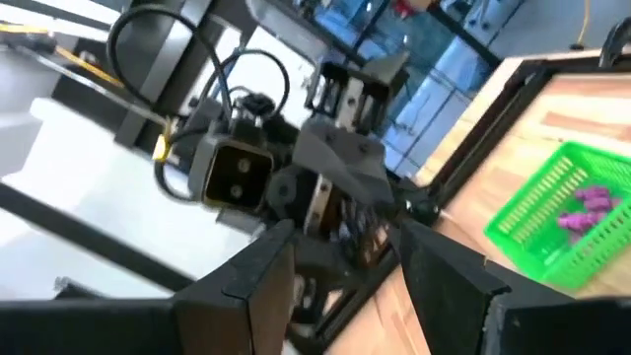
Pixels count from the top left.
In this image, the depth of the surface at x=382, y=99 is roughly 23.6 cm.
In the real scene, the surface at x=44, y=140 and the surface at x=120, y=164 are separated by 71.2 cm, point to point.
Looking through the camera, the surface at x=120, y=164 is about 337.1 cm away.
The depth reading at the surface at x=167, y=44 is 315.5 cm.
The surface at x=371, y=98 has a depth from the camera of 23.4 cm.
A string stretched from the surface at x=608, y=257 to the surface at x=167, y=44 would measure 365.2 cm.
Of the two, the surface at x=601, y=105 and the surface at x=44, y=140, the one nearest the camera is the surface at x=601, y=105.
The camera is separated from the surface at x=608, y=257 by 32.8 cm.
